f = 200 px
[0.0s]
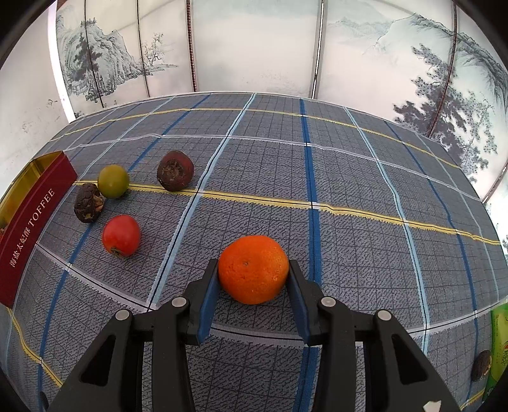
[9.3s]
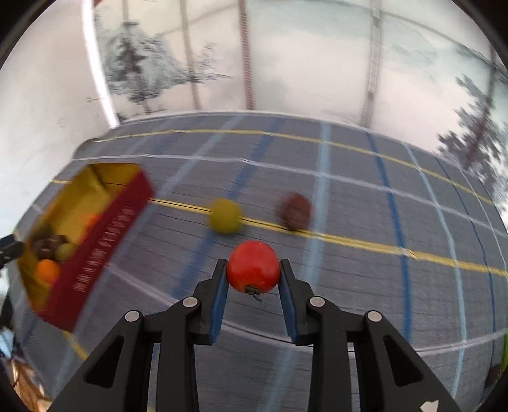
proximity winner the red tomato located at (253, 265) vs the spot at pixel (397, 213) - The red tomato located at (253, 265).
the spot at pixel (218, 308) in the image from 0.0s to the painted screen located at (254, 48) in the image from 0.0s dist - 789 millimetres.
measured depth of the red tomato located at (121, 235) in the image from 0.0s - 114 millimetres.
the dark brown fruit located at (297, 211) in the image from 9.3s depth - 183 millimetres.
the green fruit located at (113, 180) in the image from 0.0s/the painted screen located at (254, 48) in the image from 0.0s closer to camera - The green fruit.
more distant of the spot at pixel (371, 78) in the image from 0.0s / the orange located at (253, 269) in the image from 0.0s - The spot at pixel (371, 78) in the image from 0.0s.
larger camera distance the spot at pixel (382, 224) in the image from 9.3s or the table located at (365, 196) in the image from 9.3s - The table located at (365, 196) in the image from 9.3s.
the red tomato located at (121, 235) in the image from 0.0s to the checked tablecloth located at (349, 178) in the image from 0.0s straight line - 220 millimetres.
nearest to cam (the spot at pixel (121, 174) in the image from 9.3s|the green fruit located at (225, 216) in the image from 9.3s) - The green fruit located at (225, 216) in the image from 9.3s.
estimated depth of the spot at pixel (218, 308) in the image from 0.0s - 110 millimetres.
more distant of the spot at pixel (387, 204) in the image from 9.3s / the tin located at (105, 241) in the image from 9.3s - The spot at pixel (387, 204) in the image from 9.3s.
